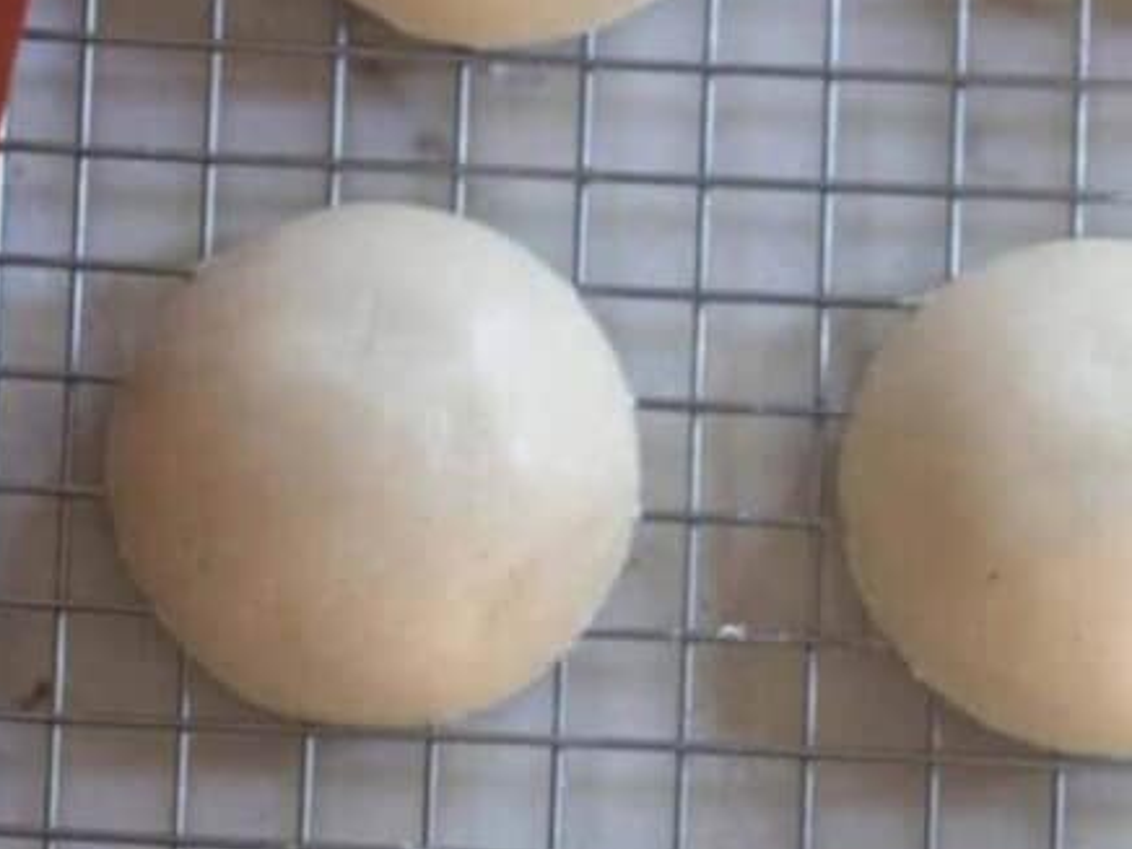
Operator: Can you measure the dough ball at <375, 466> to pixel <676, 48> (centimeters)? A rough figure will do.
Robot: 8 cm
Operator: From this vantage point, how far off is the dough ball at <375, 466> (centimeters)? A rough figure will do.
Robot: 64 cm
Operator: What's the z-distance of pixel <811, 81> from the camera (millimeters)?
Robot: 680 mm
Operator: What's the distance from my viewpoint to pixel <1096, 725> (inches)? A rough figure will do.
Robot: 26 in
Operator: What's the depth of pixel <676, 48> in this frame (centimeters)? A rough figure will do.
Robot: 68 cm
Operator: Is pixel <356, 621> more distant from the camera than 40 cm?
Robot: yes
